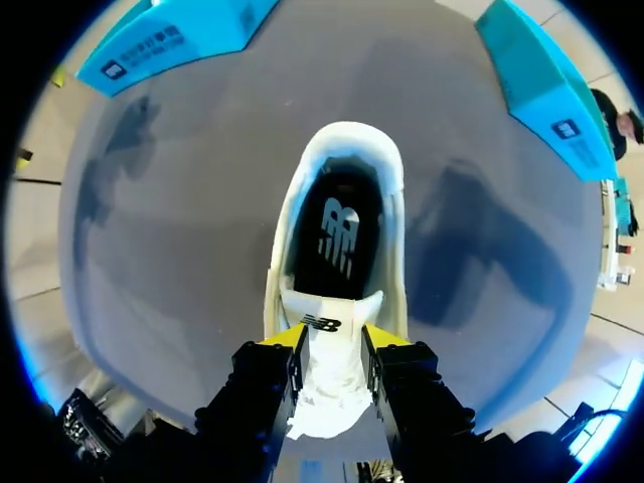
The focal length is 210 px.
Please tell me the depth of the point at column 503, row 207 as seen from the camera. [centimetres]

From where the picture was taken, the point at column 503, row 207 is about 21.1 cm away.

What's the depth of the point at column 363, row 103 in this frame (centimetres)?

As far as I can tell, the point at column 363, row 103 is 19.1 cm from the camera.

What's the distance to the point at column 195, row 384 from the camera position (centimetres)?

Seen from the camera, the point at column 195, row 384 lies at a depth of 20.7 cm.

For this image, determine the depth of the point at column 169, row 200. [centimetres]

The camera sees the point at column 169, row 200 at a depth of 18.6 cm.

